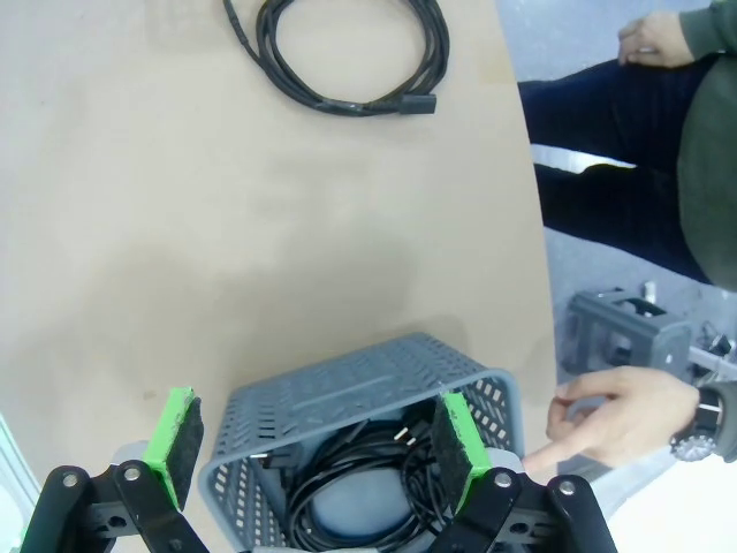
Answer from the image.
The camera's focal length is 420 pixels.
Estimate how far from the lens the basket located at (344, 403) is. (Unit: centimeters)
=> 27
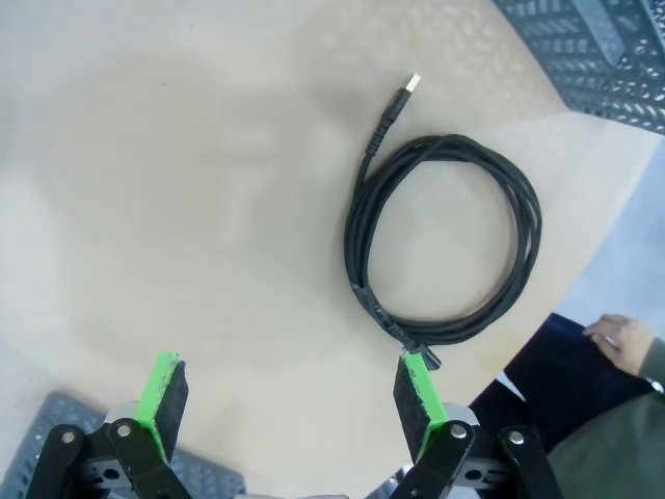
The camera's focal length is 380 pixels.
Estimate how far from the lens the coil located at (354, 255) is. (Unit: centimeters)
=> 24
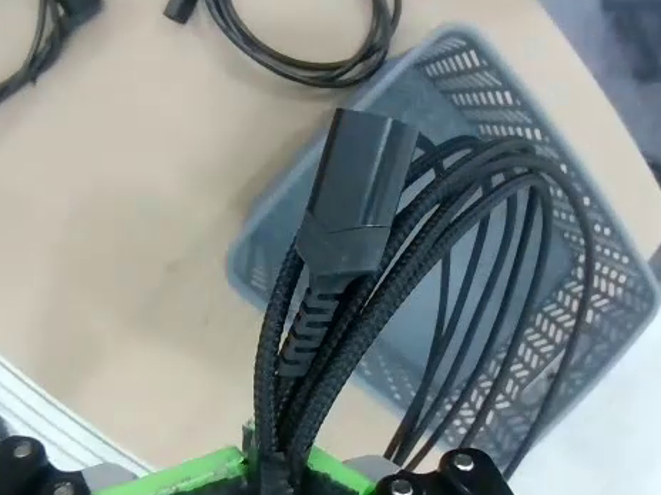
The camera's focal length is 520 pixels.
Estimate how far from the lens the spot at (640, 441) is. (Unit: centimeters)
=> 127
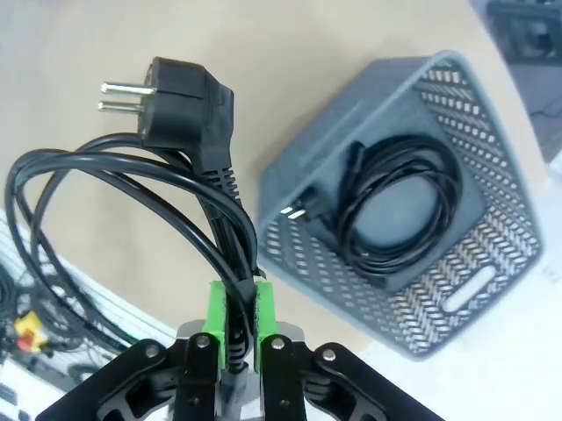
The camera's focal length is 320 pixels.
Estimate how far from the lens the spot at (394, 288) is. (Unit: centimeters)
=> 45
